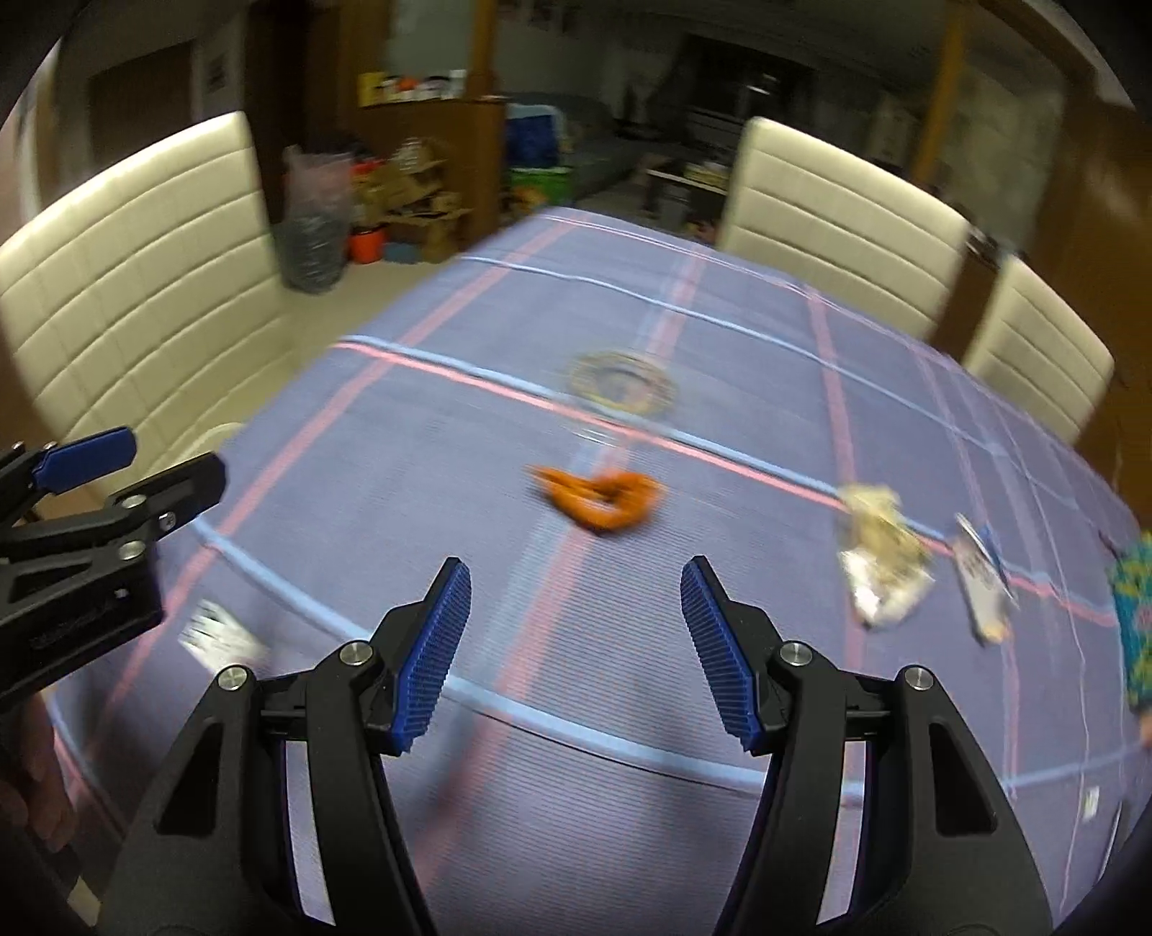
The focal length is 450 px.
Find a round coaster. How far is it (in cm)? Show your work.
Pixel: (623, 382)
Endpoints: (571, 370), (676, 393)
Size in the image = √((676 − 571)² + (393 − 370)²) = 107 px
True size ≈ 6.9 cm
Depth = focal length × true size ÷ size in the image = 450 × 6.9 ÷ 107 = 29.0 cm
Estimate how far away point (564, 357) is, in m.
0.29
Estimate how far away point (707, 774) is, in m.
0.13
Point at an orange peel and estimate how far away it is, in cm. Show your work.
Pixel: (602, 497)
Endpoints: (595, 533), (597, 475)
Size in the image = √((597 − 595)² + (533 − 475)²) = 58 px
True size ≈ 2.8 cm
Depth = focal length × true size ÷ size in the image = 450 × 2.8 ÷ 58 = 21.7 cm
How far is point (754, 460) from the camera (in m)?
0.25
